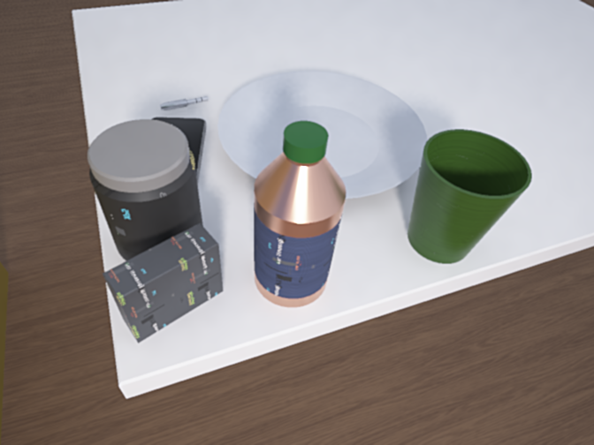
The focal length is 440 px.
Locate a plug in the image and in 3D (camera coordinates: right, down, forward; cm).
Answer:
(181, 103), at (-15.2, -15.6, 56.9)

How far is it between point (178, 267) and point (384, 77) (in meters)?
0.478

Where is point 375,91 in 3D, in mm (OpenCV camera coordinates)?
(106, -178, 595)

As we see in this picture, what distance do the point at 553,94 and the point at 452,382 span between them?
0.674m

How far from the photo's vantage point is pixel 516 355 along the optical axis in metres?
1.088

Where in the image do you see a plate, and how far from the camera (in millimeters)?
(352, 119), 578 millimeters

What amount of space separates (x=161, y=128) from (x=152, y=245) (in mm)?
99

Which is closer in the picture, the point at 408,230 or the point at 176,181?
the point at 176,181

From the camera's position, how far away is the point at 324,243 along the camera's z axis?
1.082 ft

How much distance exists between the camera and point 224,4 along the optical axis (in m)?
0.799

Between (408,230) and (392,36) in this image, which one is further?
(392,36)

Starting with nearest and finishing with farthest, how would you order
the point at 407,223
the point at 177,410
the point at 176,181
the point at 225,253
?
the point at 176,181 < the point at 225,253 < the point at 407,223 < the point at 177,410

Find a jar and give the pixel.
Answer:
[144, 184]

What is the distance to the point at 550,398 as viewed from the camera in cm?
102.2

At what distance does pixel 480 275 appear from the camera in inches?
17.32

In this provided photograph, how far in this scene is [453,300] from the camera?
1181 millimetres

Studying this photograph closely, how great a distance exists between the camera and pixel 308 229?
308 millimetres

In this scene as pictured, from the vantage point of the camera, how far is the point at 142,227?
35.3 centimetres

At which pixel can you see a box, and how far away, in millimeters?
[166,281], 326 millimeters

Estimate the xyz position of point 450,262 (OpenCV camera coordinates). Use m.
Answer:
(0.150, 0.039, 0.431)

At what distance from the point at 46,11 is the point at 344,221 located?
2374mm
